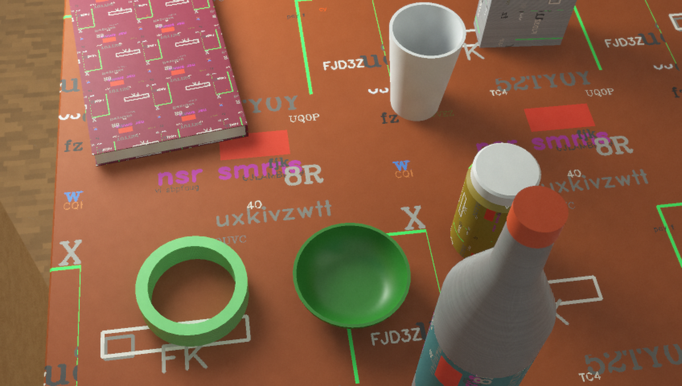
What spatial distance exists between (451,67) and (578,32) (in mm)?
227

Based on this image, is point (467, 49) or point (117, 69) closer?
point (117, 69)

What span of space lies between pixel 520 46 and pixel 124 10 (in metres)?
0.44

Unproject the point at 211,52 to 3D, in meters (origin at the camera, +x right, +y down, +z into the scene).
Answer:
(-0.137, -0.149, 0.878)

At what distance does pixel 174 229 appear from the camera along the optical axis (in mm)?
779

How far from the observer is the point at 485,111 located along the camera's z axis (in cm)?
87.4

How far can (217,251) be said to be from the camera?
741 millimetres

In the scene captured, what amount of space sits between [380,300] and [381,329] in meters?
0.03

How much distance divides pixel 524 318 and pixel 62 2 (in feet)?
6.66

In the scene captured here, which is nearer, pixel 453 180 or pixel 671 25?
pixel 453 180

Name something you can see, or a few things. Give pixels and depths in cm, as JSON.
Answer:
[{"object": "bottle", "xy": [497, 301], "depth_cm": 50.1}]

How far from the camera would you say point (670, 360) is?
28.59 inches

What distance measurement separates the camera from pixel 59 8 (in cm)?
223.3

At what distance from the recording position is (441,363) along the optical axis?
1.883ft

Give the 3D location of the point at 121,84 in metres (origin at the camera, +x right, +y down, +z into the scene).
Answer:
(-0.224, -0.111, 0.849)

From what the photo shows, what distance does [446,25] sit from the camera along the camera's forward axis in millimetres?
815

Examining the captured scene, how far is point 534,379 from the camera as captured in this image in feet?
2.33

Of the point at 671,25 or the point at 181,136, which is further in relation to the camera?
the point at 671,25
